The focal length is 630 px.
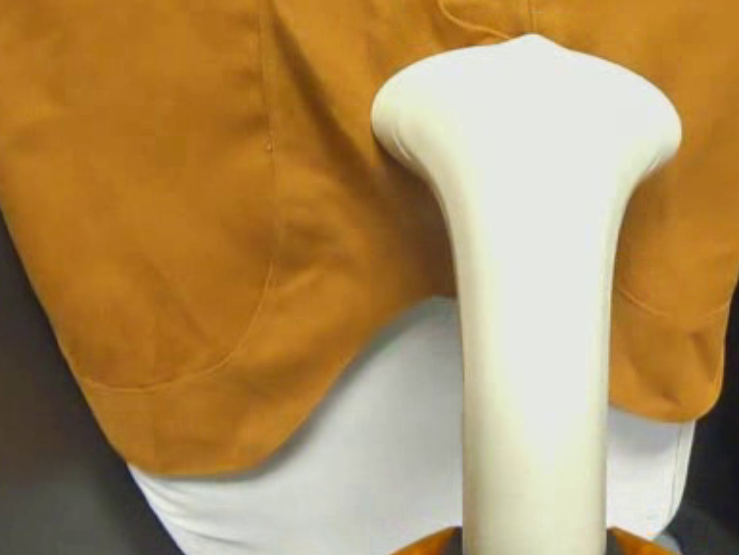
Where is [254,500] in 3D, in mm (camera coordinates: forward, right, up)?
(325, -69, -138)

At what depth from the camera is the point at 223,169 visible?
0.262 m

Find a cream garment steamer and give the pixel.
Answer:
(528, 321)

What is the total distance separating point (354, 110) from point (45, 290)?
0.172 meters

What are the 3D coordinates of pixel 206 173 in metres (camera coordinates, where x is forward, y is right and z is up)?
(0.262, -0.072, 0.049)

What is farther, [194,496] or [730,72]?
[194,496]

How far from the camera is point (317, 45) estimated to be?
0.796 feet

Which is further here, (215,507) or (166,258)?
(215,507)

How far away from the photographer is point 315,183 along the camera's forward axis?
0.884ft

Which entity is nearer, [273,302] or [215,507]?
[273,302]

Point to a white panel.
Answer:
(361, 475)

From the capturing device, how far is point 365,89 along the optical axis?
24.8 centimetres

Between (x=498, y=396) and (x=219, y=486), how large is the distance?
0.244m

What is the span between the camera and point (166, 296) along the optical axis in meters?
0.278

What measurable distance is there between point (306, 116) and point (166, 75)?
6.5 centimetres

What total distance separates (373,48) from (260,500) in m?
0.265

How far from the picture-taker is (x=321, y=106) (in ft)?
0.831

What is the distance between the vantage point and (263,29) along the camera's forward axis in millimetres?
240

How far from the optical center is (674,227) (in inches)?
11.15
